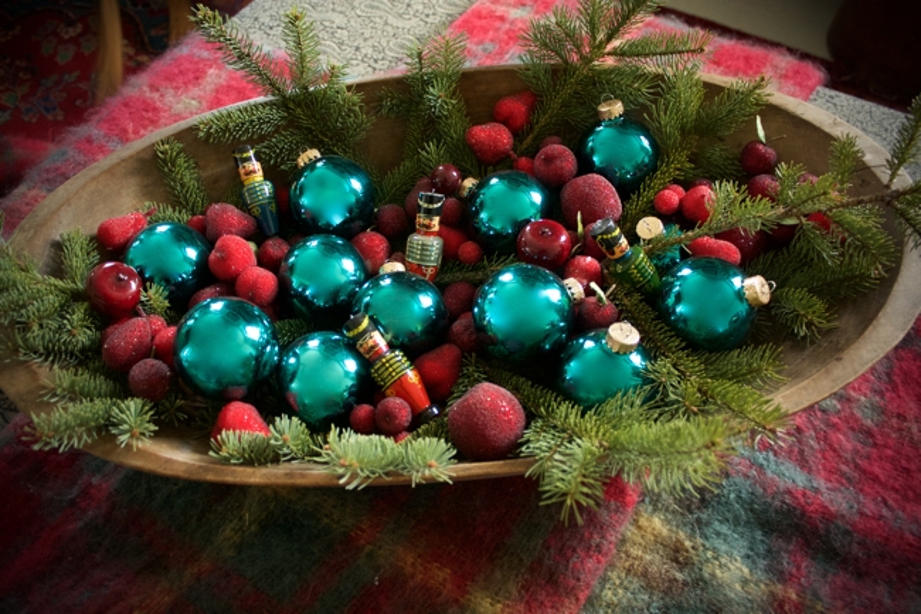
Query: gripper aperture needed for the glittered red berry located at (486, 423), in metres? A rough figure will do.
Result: Somewhere near 0.04 metres.
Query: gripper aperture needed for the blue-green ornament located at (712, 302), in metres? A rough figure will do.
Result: Somewhere near 0.06 metres.
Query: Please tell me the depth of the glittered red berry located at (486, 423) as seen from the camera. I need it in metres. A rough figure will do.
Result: About 0.66 metres.
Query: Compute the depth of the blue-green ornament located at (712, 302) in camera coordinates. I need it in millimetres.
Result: That's 712 millimetres.
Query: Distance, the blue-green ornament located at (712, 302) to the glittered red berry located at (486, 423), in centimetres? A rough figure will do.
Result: Straight line: 17 centimetres.
